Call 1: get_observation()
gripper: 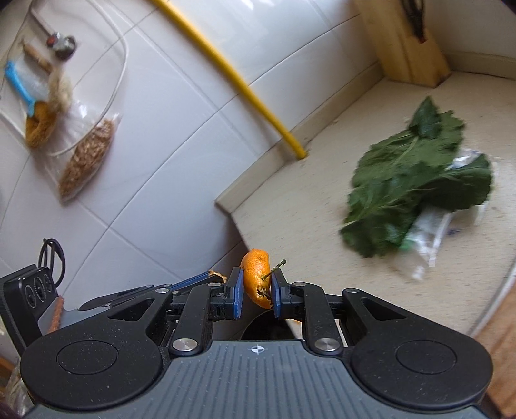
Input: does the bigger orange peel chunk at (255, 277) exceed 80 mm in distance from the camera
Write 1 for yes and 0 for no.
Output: 1
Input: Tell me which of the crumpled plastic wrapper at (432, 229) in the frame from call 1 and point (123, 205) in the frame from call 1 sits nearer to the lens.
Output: crumpled plastic wrapper at (432, 229) in the frame from call 1
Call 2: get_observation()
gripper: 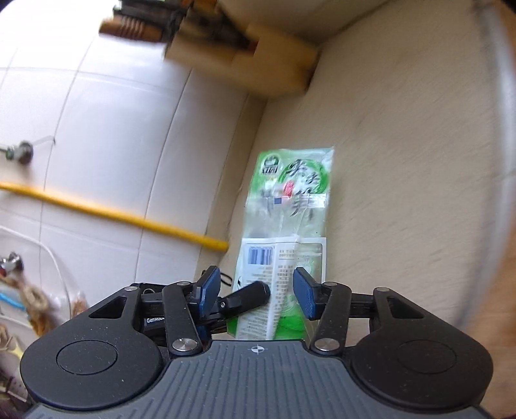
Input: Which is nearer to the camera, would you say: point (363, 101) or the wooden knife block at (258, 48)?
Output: point (363, 101)
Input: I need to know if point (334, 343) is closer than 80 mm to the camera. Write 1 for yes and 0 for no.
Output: 1
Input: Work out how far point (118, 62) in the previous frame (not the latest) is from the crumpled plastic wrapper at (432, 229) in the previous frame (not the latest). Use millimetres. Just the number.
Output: 520
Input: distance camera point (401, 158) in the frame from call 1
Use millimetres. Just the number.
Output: 270
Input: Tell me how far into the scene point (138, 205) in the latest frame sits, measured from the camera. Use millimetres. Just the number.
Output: 434
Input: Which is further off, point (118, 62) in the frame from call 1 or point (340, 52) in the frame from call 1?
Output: point (340, 52) in the frame from call 1
